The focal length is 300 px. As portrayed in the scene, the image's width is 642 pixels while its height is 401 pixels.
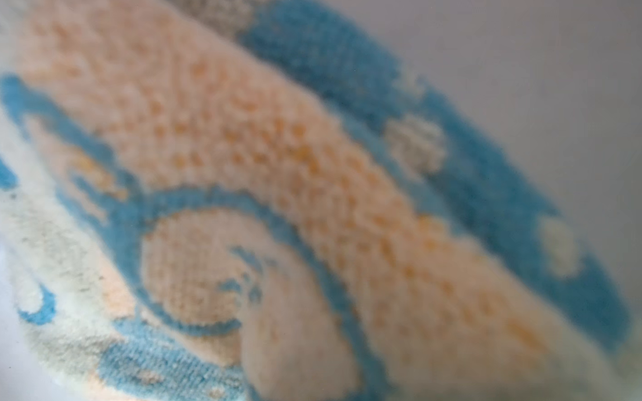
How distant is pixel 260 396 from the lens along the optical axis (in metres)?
0.061

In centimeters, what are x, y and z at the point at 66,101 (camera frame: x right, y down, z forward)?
(-4.7, -1.7, 5.2)

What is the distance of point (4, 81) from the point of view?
54 millimetres

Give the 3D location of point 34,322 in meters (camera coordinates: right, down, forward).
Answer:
(-0.088, 0.035, 0.086)

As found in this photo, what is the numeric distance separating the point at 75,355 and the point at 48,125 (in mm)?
70

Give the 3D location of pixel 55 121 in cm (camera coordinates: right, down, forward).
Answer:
(-5.1, -1.4, 5.4)

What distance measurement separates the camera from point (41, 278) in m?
0.076

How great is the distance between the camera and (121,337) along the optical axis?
0.268 feet

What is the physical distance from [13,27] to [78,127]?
0.019 m

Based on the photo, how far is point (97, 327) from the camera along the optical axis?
8.2cm

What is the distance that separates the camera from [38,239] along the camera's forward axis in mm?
71

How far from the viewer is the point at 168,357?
3.25 inches

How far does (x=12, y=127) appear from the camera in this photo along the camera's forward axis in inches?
2.29

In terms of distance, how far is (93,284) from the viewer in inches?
2.89

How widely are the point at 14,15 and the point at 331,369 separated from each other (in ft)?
0.267
